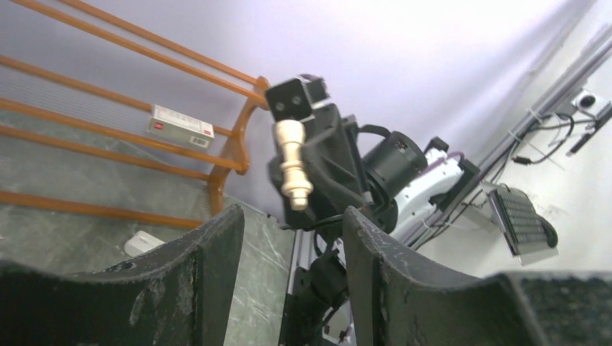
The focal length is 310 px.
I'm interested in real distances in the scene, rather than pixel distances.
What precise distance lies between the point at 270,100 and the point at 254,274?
1.403ft

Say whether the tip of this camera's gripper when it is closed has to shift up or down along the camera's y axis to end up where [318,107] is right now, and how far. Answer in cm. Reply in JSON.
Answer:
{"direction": "up", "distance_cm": 7.7}

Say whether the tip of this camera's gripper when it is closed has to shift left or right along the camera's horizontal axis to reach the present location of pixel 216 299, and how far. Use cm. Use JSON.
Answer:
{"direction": "left", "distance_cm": 2.4}

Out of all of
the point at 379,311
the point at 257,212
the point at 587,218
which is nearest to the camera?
the point at 379,311

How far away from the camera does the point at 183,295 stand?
0.248 ft

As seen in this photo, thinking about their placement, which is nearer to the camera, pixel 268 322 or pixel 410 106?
pixel 268 322

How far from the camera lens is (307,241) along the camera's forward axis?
0.81m

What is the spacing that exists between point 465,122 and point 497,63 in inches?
5.68

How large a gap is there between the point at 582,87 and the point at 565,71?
4.8cm

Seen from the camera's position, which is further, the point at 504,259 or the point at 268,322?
the point at 504,259

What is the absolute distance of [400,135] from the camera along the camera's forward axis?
0.34 m

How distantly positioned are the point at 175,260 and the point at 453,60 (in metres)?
0.77

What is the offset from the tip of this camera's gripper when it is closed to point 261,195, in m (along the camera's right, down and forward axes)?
(-0.112, 0.038, 0.697)

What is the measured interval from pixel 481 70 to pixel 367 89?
0.26 metres

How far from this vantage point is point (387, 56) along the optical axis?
68.5cm

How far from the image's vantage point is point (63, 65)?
2.145 ft

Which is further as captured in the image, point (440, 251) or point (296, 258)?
point (440, 251)

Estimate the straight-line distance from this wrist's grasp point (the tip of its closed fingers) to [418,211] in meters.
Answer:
0.44

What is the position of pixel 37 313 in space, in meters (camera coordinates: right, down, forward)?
(-0.034, 0.017, 0.039)

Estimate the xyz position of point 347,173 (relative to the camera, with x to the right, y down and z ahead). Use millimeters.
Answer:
(32, -1, 235)

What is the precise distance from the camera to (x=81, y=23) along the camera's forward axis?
1.434 feet

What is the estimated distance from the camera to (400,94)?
0.73 meters

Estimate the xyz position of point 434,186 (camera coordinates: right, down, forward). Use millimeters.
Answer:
(195, 17, 470)

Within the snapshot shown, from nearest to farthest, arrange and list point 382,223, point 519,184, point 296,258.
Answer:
point 382,223 → point 296,258 → point 519,184

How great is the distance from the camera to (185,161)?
779 millimetres

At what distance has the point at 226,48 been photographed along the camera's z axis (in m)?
0.68

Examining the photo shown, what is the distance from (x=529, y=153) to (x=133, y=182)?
88.6 cm
